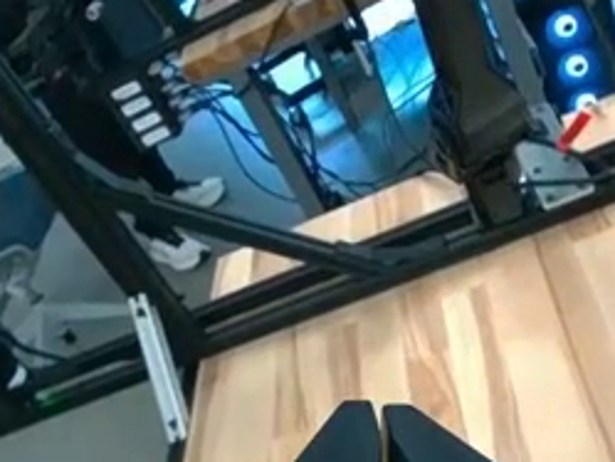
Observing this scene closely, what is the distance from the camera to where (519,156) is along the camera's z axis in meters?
0.79

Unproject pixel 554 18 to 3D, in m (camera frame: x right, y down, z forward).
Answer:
(0.637, -0.542, 2.102)

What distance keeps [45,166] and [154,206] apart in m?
0.10

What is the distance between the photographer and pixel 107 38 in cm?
202.9

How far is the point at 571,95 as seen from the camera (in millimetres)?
2194

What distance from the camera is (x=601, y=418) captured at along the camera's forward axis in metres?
0.58

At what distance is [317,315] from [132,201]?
0.22m

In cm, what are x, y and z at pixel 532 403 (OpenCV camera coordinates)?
(17.7, 13.6, 61.9)

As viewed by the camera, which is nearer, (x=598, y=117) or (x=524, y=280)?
(x=524, y=280)

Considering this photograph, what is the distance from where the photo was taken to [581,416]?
1.926 feet

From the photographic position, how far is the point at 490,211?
77.7 cm

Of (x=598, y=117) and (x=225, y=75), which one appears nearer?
(x=598, y=117)

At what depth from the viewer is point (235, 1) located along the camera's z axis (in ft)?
6.20

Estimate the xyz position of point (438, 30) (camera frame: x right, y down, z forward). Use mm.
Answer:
(105, -158, 653)

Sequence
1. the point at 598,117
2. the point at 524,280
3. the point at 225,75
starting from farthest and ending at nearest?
the point at 225,75, the point at 598,117, the point at 524,280

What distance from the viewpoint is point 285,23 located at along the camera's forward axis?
1735 millimetres

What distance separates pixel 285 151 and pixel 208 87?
232mm

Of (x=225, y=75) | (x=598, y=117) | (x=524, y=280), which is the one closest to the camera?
(x=524, y=280)

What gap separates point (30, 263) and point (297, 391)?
1969 mm

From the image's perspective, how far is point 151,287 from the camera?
0.83 metres

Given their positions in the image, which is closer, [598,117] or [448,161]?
[448,161]

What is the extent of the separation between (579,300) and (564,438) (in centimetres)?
14.8

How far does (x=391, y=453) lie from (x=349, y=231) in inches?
33.16
